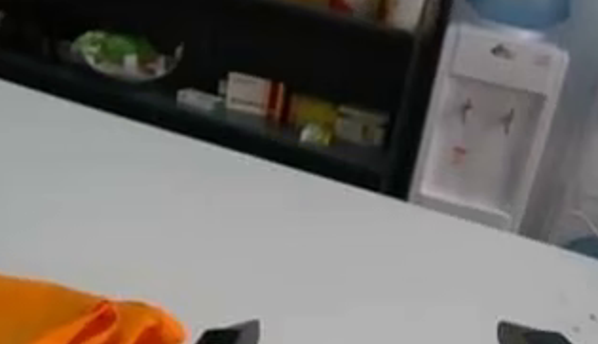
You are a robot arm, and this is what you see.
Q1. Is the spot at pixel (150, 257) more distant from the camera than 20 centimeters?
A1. yes

